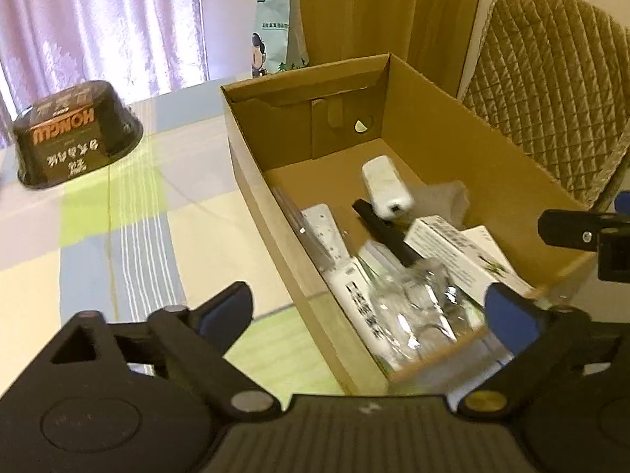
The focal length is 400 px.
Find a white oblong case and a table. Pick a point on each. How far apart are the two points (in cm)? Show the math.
White oblong case: at (387, 187), depth ~ 41.5 cm
Table: at (85, 234), depth ~ 37.5 cm
Gap across the image ~ 35.2 cm
Depth gap = 41.5 - 37.5 = 4.0 cm
Straight-line distance = sqrt(gap across the image**2 + depth gap**2) = sqrt(35.2**2 + 4.0**2) = 35.4 cm
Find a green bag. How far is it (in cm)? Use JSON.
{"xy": [275, 9], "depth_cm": 46.5}
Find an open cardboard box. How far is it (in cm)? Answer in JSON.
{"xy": [486, 140], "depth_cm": 37.0}
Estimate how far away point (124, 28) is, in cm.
113.0
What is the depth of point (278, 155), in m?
0.47
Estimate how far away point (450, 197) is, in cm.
39.4
